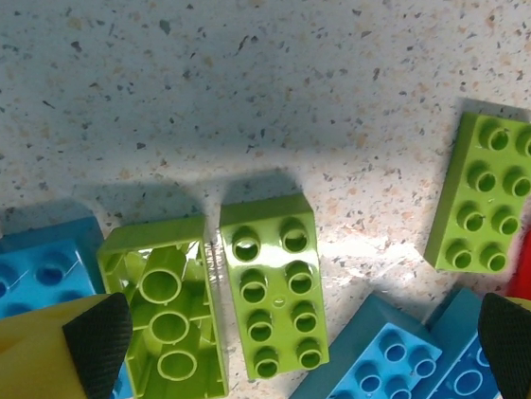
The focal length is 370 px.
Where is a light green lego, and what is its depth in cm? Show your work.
Location: (487, 185)
Endpoints: (465, 271), (507, 119)
Apparent size = √((507 - 465)² + (271 - 119)²) = 158 px
Physical size ≈ 6.1 cm
Depth = focal length · physical size / apparent size = 370 · 6.1 / 158 = 14.3 cm
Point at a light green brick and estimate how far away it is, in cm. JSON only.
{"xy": [151, 262], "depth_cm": 12.0}
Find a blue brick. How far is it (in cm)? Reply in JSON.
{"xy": [46, 264], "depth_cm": 11.0}
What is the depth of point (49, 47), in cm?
11.3
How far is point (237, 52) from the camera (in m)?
0.123
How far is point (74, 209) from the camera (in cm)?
12.8
